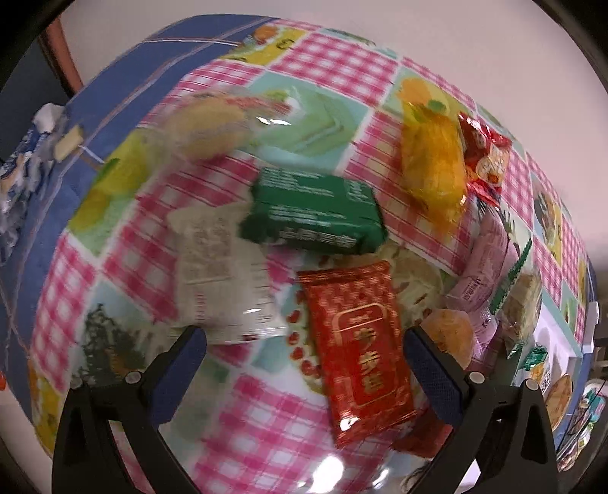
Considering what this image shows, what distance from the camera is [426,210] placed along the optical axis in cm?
16.0

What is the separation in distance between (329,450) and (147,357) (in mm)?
133

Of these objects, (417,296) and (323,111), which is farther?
(323,111)

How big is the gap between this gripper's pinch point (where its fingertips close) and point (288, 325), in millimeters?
9

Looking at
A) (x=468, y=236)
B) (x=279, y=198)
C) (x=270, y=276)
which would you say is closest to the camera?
(x=279, y=198)

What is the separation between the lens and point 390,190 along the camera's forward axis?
164mm

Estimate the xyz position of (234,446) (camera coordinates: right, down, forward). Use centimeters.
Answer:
(-4.4, 11.9, 11.0)

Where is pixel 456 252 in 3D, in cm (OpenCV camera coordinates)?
(12.5, -0.7, 16.0)

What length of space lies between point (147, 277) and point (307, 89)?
8.32 inches

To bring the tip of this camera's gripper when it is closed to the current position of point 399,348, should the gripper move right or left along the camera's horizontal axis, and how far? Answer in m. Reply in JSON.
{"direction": "right", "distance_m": 0.059}

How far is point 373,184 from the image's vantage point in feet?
0.54

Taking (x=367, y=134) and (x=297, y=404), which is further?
(x=367, y=134)

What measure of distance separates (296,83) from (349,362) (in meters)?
0.24

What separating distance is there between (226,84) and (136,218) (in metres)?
0.15

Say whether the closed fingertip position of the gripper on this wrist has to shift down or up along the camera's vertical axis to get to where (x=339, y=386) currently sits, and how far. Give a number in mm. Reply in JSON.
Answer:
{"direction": "down", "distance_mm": 37}

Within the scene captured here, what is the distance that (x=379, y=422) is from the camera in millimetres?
116

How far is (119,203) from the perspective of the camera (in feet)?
0.44

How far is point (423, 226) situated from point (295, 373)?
5.43 inches

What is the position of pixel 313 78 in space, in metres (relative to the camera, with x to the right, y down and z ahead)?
(0.011, -0.187, 0.186)

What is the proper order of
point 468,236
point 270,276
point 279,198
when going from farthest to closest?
point 468,236 > point 270,276 > point 279,198

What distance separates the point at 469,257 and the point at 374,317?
10.0 centimetres

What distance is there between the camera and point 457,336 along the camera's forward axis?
0.11 metres

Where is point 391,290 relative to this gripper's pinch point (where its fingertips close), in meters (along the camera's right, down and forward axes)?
(0.054, -0.017, 0.003)

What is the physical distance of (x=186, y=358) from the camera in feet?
0.27

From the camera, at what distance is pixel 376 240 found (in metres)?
0.12

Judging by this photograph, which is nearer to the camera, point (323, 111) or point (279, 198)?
point (279, 198)

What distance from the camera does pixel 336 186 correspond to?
0.419 ft
